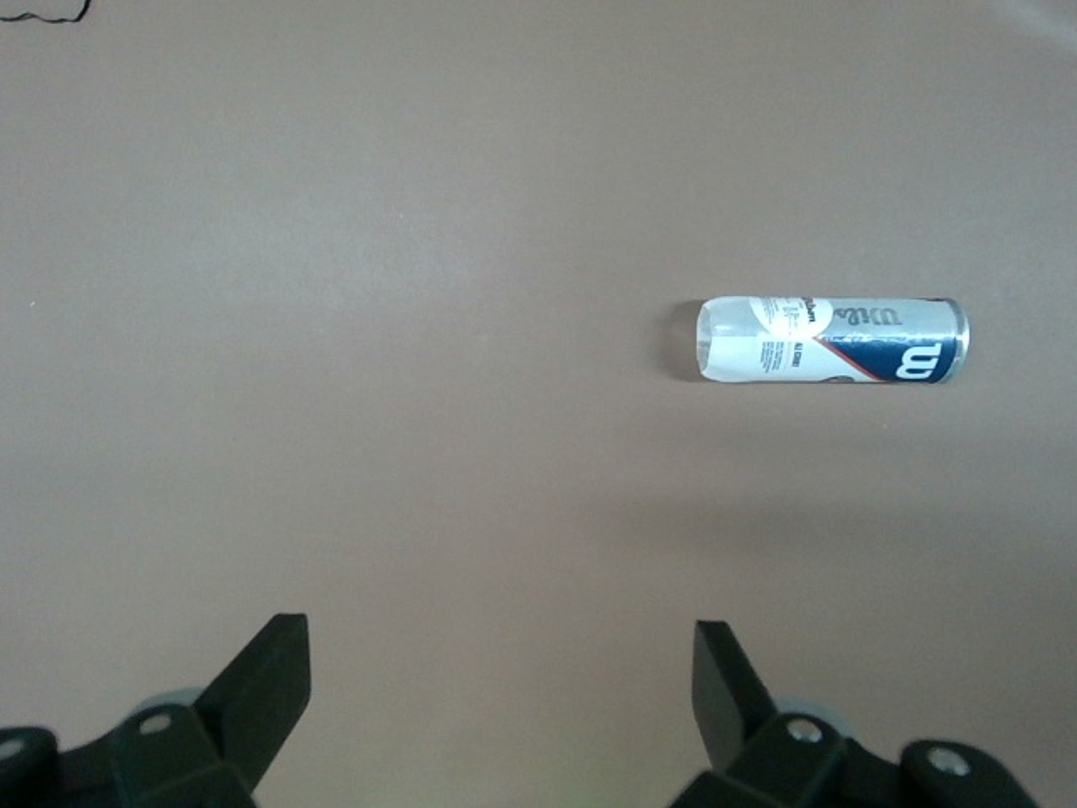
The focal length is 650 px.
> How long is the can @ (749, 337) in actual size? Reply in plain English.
The length of the can @ (749, 337) is about 225 mm.
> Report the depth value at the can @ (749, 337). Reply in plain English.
The z-distance from the camera to the can @ (749, 337) is 547 mm.
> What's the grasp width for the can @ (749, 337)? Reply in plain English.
The width of the can @ (749, 337) is 71 mm.
